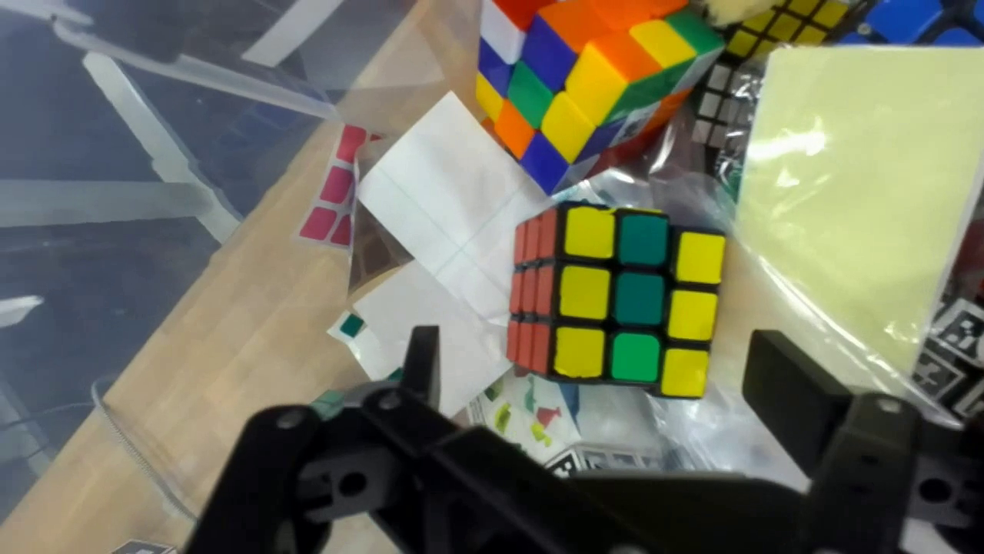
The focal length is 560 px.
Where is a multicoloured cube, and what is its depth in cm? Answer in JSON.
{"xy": [616, 278], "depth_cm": 17.3}
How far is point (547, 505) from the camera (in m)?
0.08
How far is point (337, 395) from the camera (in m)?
0.40
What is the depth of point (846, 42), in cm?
16.9
